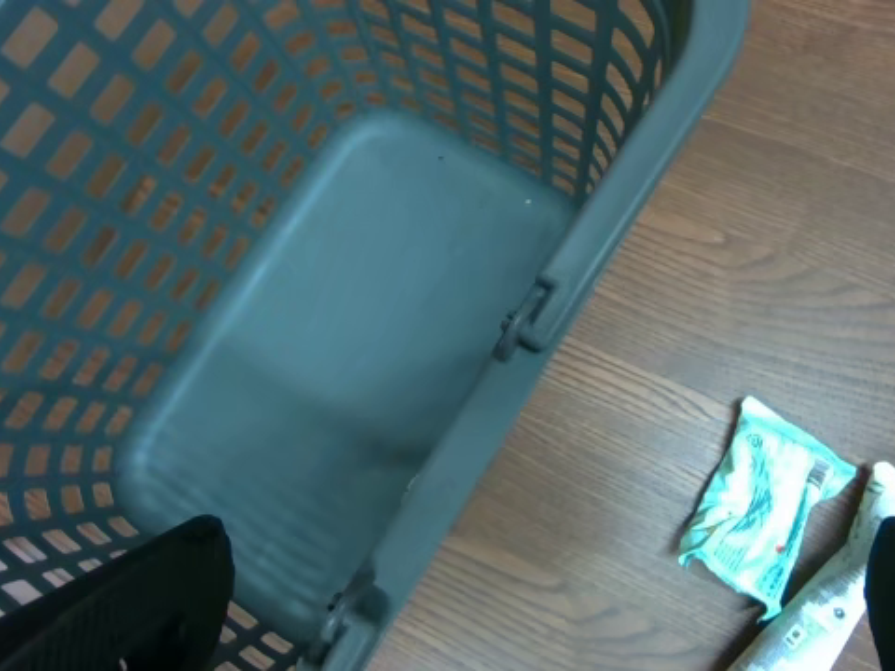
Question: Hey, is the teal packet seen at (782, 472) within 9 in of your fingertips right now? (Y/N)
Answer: N

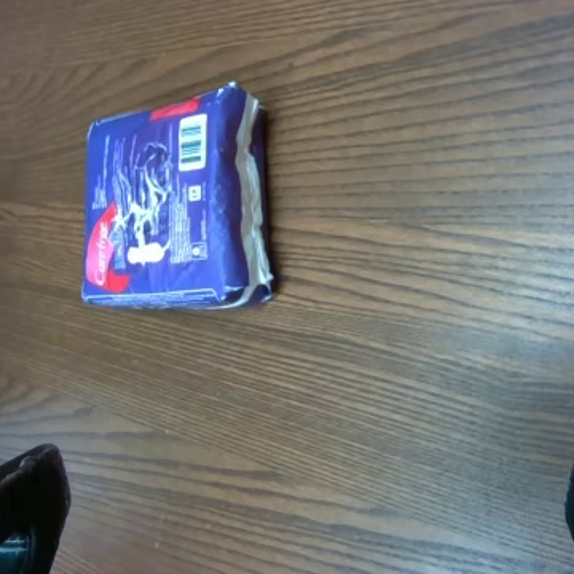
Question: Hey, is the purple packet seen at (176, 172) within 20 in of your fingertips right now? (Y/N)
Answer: Y

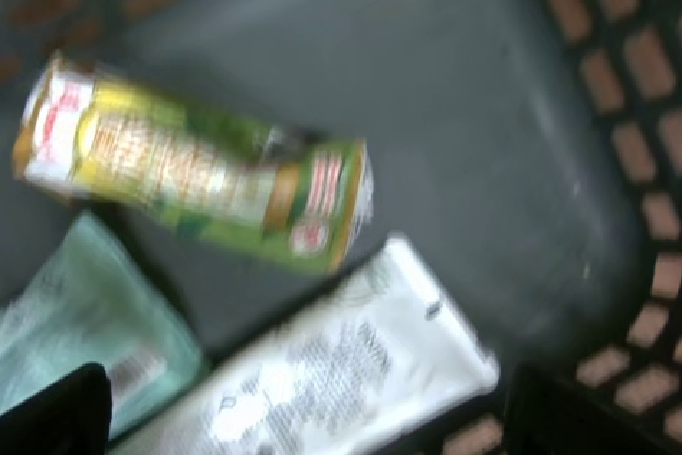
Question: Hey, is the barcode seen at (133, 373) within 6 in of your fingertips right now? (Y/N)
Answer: Y

